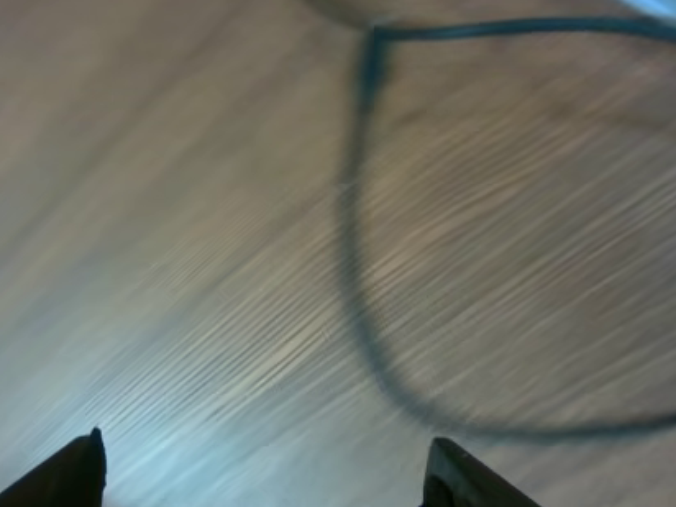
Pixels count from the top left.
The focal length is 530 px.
<question>does the surface at [227, 2] sit closer to the lens than the surface at [509, 353] does
Answer yes or no.</question>
<answer>no</answer>
<question>does the surface at [212, 320] sit closer to the lens than the surface at [40, 217] does
Answer yes or no.</question>
<answer>yes</answer>
<question>Does the gap between the lens and the surface at [118, 271] exceed 41 cm? Answer yes or no.</question>
<answer>no</answer>
